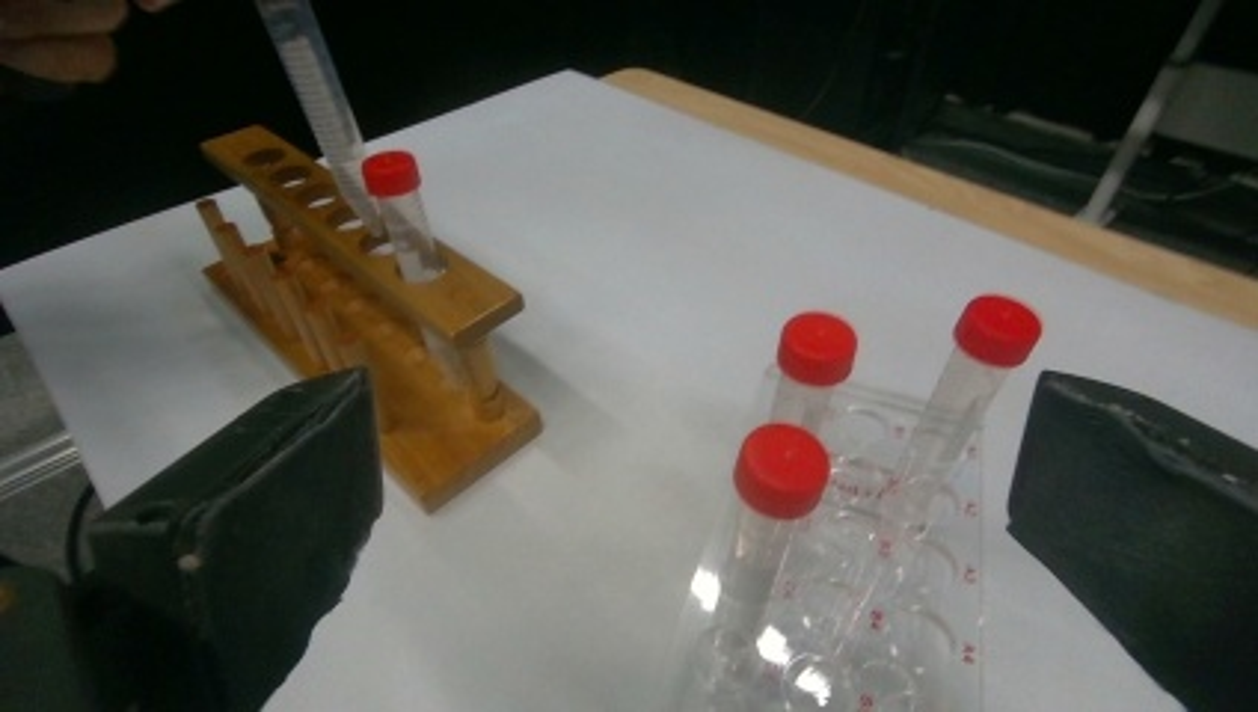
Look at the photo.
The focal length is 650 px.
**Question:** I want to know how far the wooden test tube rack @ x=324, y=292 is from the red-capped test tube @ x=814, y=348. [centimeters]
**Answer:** 30.7 cm

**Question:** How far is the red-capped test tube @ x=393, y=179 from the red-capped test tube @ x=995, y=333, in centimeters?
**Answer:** 20.9 cm

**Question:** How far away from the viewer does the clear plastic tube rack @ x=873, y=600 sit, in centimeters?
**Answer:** 18.3 cm

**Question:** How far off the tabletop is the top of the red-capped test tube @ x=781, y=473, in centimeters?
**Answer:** 12.7 cm

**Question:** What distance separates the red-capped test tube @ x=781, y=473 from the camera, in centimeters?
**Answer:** 14.5 cm

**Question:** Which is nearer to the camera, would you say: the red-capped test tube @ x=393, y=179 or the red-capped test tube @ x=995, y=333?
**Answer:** the red-capped test tube @ x=995, y=333

